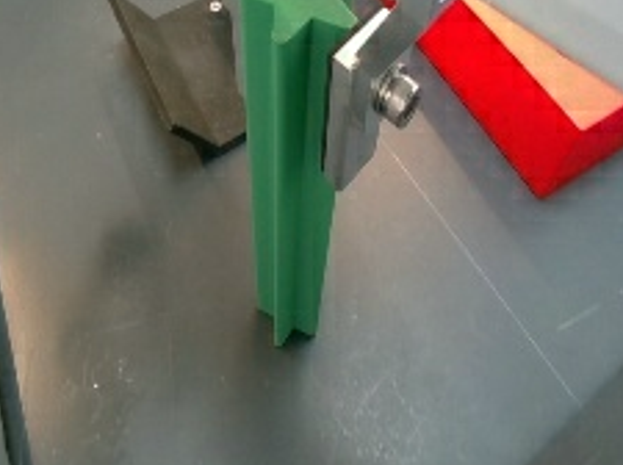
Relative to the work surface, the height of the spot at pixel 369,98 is 6 in.
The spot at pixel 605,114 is 2 in above the work surface.
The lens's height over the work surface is 9 in.
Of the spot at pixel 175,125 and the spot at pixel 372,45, the spot at pixel 372,45 is higher.
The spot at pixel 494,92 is 1 in above the work surface.
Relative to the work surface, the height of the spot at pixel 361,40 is 6 in.
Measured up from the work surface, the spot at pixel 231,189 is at 0 in.
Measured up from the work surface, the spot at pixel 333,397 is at 0 in.
